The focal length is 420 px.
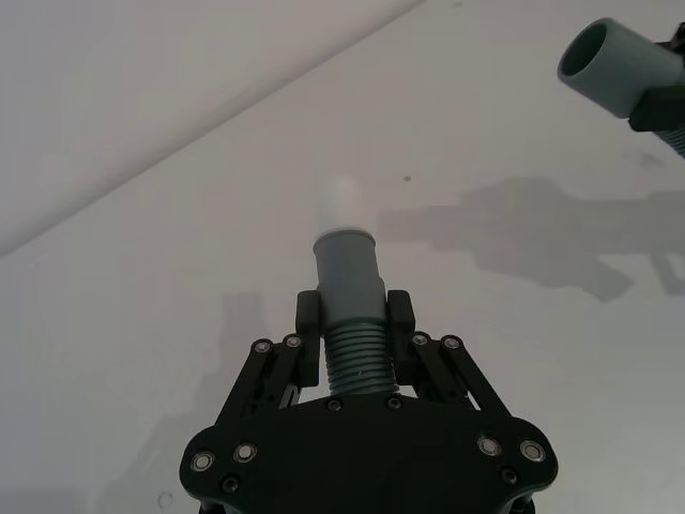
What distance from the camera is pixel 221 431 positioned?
0.332 feet

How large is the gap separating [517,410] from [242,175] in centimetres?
23.8

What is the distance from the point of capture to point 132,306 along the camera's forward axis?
247mm

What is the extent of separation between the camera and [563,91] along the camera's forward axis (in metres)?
0.40

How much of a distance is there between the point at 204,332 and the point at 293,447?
6.31 inches

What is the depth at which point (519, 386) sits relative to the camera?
0.771ft

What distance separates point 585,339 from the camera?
25.3 centimetres

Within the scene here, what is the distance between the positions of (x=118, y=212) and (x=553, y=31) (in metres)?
0.48

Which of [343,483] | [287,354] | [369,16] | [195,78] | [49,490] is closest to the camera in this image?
[343,483]

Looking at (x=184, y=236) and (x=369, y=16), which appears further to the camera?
(x=369, y=16)

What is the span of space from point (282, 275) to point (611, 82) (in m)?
0.20

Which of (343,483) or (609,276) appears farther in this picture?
(609,276)

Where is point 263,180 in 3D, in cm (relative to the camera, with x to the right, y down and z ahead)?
(-5.7, -5.7, 31.0)

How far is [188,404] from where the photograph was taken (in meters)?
0.22

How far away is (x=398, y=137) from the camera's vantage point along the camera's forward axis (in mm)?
347

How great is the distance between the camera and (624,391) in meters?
0.24

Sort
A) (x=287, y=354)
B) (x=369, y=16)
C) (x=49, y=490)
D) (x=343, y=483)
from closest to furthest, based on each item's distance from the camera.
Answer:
(x=343, y=483), (x=287, y=354), (x=49, y=490), (x=369, y=16)

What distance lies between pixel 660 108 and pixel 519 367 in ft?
0.48

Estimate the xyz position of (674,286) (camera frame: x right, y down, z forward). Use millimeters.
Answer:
(221, 19, 277)

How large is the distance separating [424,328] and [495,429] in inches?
6.03

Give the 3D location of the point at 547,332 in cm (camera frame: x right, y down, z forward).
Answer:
(12.5, 4.5, 25.5)

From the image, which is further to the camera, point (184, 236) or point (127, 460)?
point (184, 236)

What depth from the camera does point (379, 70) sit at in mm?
403
